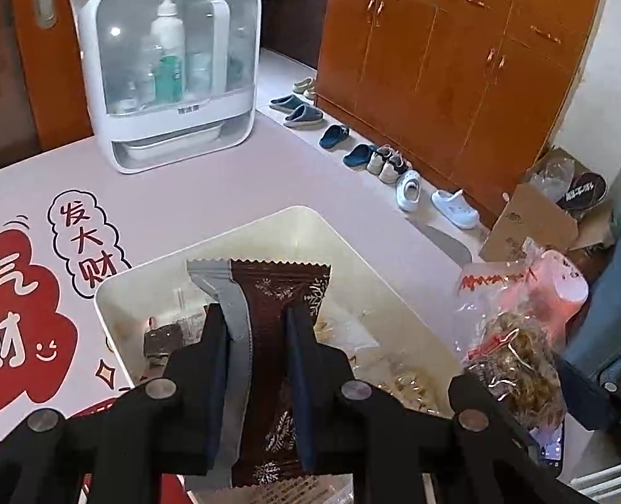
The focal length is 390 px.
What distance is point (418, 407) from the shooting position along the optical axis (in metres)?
0.327

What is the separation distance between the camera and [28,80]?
466 mm

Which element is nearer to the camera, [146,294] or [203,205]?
[146,294]

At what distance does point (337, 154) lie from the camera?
6.615ft

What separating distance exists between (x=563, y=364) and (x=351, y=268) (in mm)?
264

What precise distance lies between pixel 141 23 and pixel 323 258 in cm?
39.3

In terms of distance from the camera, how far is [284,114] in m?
2.217

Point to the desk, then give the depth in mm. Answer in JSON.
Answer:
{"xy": [15, 196], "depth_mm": 464}

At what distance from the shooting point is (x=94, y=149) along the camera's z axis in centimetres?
56.9

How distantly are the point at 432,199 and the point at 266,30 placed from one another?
89.52 inches

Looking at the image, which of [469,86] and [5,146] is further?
[469,86]

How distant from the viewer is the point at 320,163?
0.642 metres

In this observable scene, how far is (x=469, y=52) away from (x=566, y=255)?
38.14 inches

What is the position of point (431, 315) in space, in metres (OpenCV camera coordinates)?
(0.152, 0.080, 0.462)

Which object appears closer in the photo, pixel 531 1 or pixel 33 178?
pixel 33 178

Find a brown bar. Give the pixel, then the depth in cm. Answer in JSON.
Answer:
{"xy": [279, 359], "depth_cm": 10.6}

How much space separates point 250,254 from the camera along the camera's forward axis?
1.372 feet

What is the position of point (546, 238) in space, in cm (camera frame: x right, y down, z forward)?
(98.0, -3.4, 137.3)

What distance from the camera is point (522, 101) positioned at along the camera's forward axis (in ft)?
4.615
